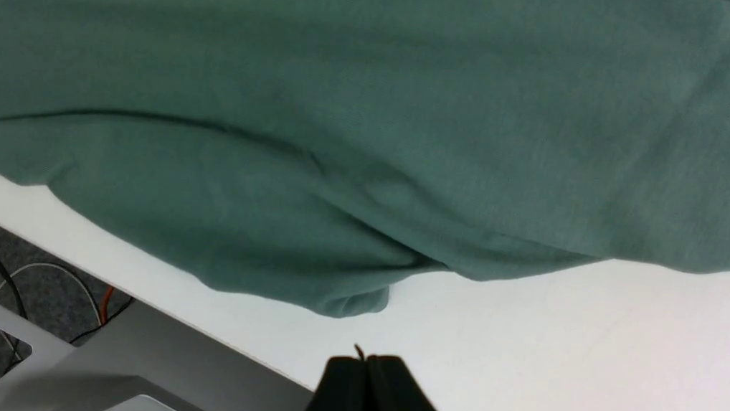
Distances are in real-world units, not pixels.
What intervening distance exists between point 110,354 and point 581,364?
522mm

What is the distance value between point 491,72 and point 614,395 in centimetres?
11.5

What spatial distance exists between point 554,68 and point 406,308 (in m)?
0.098

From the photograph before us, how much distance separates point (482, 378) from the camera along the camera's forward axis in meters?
0.235

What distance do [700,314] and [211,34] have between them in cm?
19.6

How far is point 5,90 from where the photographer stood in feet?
0.943

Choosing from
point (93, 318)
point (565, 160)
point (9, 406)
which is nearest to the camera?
point (565, 160)

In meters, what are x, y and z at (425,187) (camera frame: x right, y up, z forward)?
(0.021, 0.006, 0.222)

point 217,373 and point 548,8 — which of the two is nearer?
point 548,8

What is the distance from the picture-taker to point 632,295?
0.704 feet

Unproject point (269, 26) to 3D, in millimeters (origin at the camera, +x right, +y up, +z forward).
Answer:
(-35, 66, 241)

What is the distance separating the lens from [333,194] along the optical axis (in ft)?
0.774

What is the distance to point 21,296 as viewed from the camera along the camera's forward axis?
1414 millimetres

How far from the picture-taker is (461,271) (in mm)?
224

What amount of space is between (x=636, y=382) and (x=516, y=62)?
0.369 ft

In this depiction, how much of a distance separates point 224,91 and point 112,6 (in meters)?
0.064

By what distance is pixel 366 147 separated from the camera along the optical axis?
0.227 meters

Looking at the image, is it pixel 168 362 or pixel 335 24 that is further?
pixel 168 362

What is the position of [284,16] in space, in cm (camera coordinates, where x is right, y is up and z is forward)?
(-2.9, 6.8, 23.9)

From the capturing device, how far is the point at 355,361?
0.110m

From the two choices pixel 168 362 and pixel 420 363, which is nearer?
pixel 420 363

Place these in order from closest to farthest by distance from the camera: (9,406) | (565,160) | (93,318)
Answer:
(565,160)
(9,406)
(93,318)

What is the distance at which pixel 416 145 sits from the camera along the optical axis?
222mm
